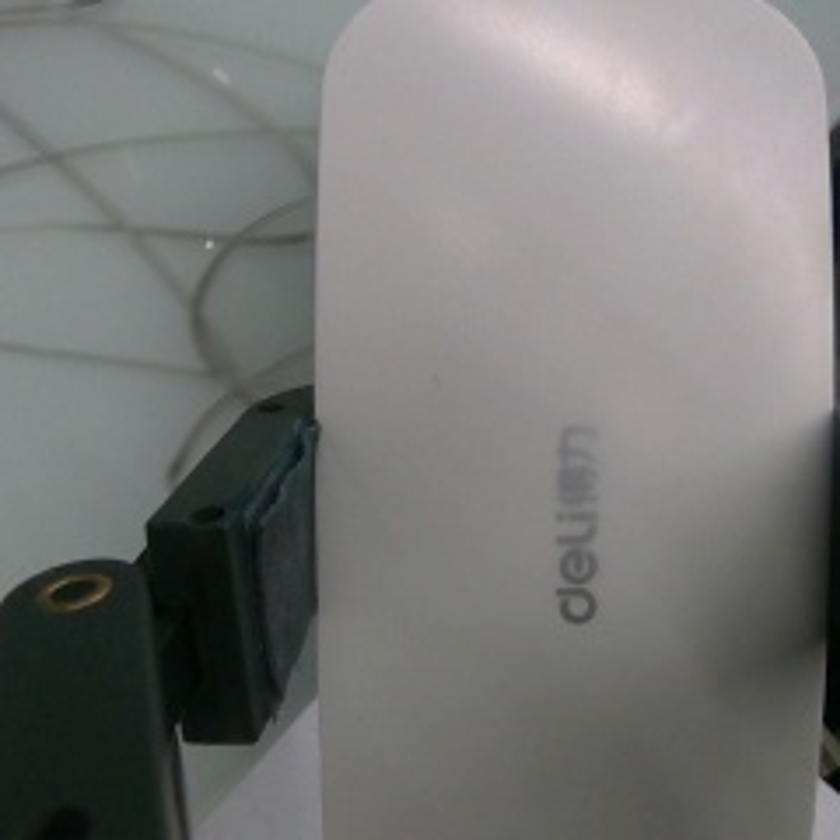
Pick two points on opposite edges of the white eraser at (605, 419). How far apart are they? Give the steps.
Physical size ≈ 6.0 cm
Opposite edges: (320, 419), (831, 419)
Size in pixels = 831 - 320 = 511 px
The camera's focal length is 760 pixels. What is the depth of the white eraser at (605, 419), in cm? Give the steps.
Depth = focal length * physical size / size in pixels = 760 * 6.0 / 511 = 8.9 cm
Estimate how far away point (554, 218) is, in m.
0.089
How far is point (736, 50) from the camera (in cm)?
9.0
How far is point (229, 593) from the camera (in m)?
0.069
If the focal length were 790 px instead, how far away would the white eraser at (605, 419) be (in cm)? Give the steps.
Depth = focal length * physical size / size in pixels = 790 * 6.0 / 511 = 9.3 cm
